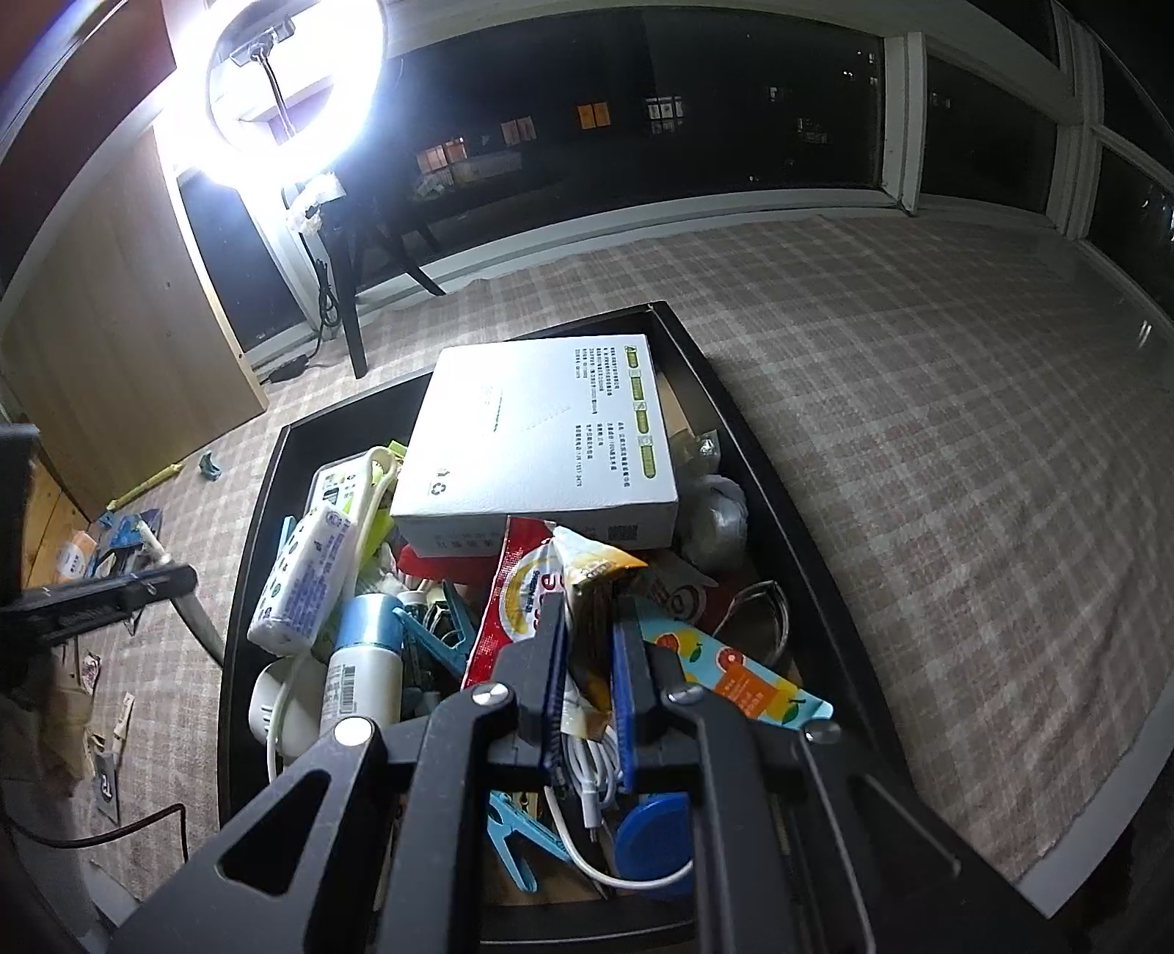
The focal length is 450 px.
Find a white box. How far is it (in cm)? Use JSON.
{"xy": [552, 428], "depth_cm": 20.1}
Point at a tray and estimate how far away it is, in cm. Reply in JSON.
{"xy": [829, 654], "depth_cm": 15.3}
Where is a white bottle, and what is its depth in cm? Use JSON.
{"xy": [365, 677], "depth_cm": 16.0}
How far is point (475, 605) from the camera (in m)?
0.20
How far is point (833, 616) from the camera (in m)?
0.16
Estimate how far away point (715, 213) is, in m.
0.50
